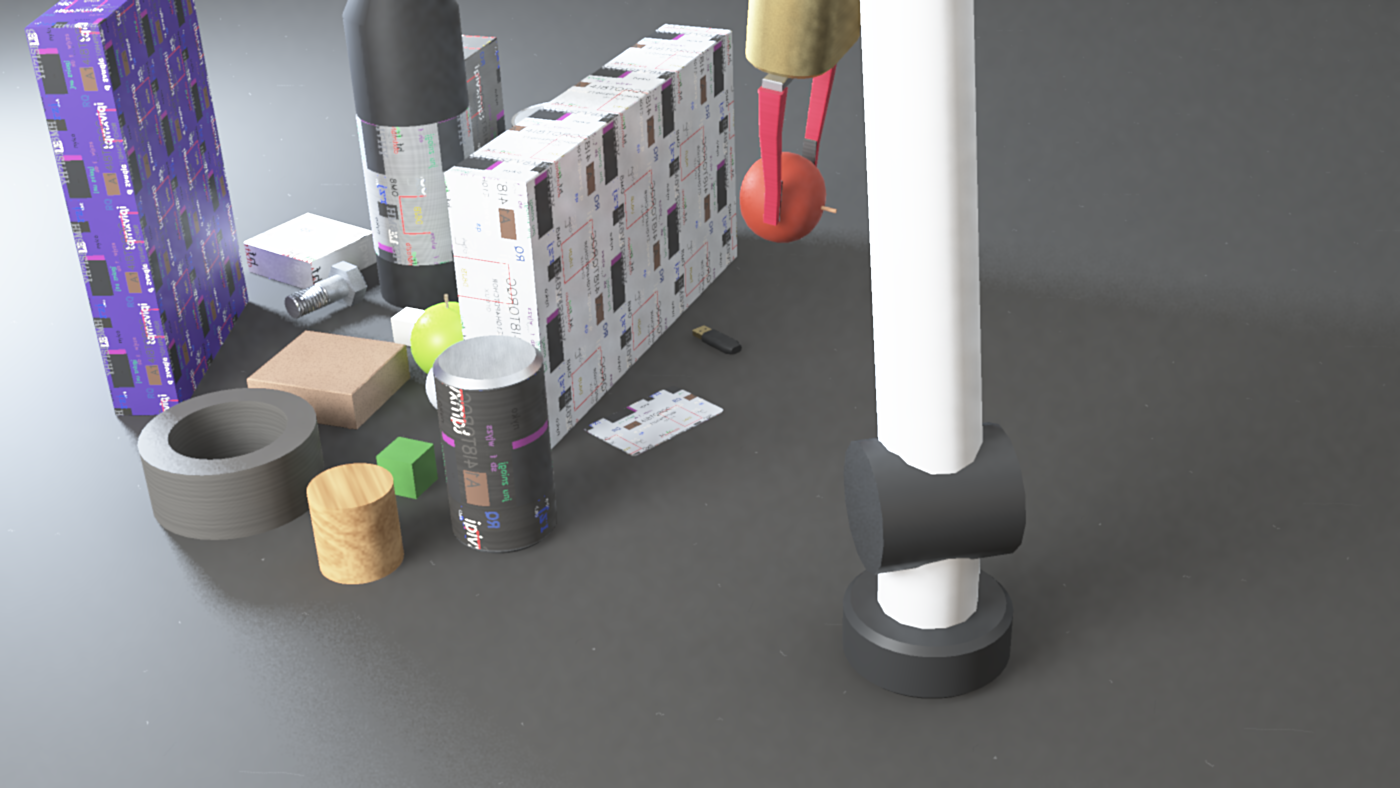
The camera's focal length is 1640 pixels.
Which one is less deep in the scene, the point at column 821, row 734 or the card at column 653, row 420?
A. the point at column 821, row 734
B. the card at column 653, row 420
A.
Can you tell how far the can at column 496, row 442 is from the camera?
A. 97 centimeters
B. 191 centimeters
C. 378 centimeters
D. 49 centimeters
A.
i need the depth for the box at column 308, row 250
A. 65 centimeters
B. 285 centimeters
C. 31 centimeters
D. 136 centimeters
D.
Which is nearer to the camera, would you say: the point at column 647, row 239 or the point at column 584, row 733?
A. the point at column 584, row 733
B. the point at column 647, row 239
A.
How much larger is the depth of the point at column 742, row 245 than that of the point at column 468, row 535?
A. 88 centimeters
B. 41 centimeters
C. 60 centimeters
B.
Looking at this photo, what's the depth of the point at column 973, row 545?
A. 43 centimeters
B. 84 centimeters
B.
